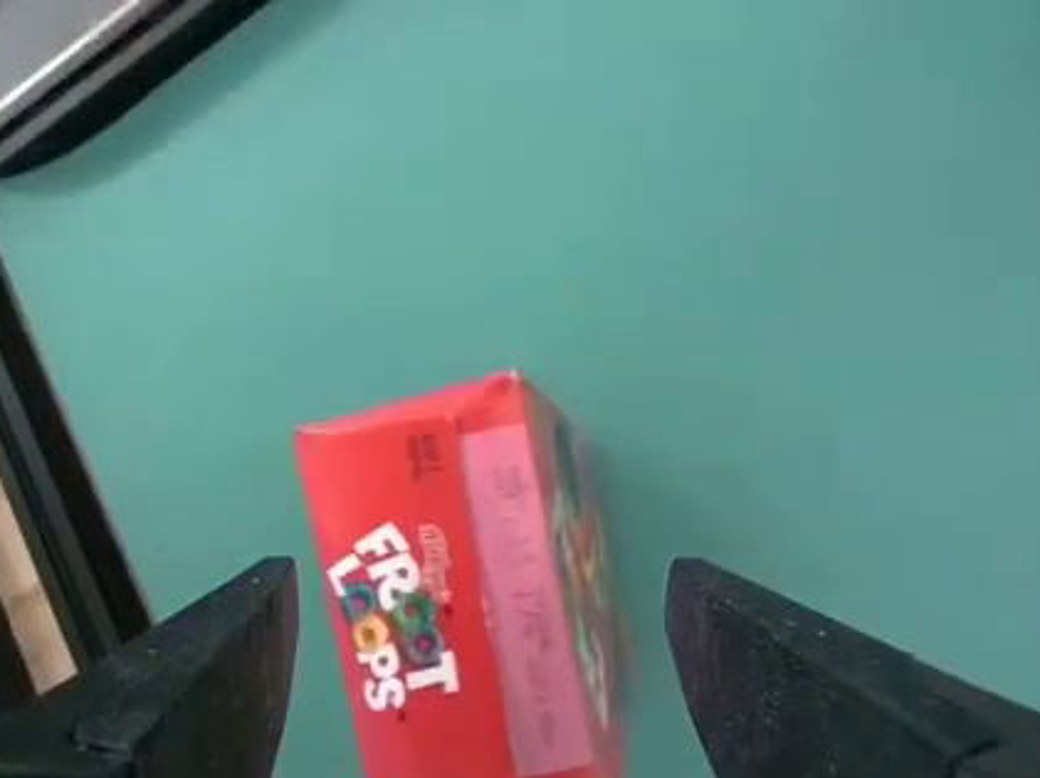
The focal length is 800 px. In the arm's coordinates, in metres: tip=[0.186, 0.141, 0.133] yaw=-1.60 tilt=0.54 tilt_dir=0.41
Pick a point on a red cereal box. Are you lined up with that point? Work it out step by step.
Red cereal box: pixel (465, 606)
Going straight down, the gripper lands at: (510, 586)
Offset right in the picture: about -0.008 m
Offset up in the picture: about -0.003 m
Picture right, in the arm's axes = (cos(yaw), sin(yaw)) = (cos(-1.60), sin(-1.60)) = (-0.029, -1.000)
Picture up, in the arm's axes = (-sin(yaw), cos(yaw)) = (1.000, -0.029)
Move = offset right * picture right + offset up * picture up = -0.008 * (-0.029, -1.000) + (-0.003) * (1.000, -0.029) = (-0.003, 0.008) m
New position = tip + move = (0.186, 0.141) + (-0.003, 0.008) = (0.183, 0.149) m
Distance to move = sqrt((-0.003)^2 + 0.008^2) = 0.009 m
Lined up (within 0.02 m)? 0.009 < 0.02, so yes
